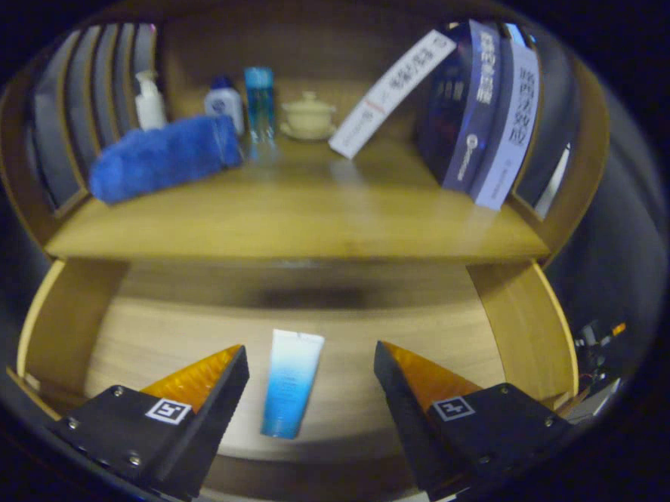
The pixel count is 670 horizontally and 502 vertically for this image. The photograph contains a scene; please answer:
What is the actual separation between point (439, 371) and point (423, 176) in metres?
0.257

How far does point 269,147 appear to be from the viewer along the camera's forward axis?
31.4cm

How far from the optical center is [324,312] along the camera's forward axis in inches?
10.50

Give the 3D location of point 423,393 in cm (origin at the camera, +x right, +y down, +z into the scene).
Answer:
(3.9, 6.7, 8.2)

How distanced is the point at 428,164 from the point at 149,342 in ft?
1.438

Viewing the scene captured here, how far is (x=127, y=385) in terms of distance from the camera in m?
0.152

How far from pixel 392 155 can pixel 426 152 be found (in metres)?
0.053

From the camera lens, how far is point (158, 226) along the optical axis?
16.8cm

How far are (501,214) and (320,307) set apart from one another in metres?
0.244

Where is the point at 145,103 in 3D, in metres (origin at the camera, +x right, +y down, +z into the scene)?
(-0.277, -0.264, 0.218)

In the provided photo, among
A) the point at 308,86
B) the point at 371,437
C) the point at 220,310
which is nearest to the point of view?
the point at 371,437

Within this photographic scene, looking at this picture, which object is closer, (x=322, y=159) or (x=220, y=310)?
(x=220, y=310)

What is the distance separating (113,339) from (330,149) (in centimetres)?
40.8

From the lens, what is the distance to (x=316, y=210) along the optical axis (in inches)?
7.83

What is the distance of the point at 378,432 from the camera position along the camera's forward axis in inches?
6.76

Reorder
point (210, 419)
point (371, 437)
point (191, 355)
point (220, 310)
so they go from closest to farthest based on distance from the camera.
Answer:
1. point (210, 419)
2. point (371, 437)
3. point (191, 355)
4. point (220, 310)

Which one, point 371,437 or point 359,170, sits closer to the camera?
point 371,437

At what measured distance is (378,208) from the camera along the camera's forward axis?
21.1 centimetres

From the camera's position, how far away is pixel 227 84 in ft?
0.887

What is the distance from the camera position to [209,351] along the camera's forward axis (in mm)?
211

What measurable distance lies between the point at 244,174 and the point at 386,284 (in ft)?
0.742

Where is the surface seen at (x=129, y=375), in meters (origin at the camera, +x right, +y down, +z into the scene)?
(-0.219, 0.156, 0.162)

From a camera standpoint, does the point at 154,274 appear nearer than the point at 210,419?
No
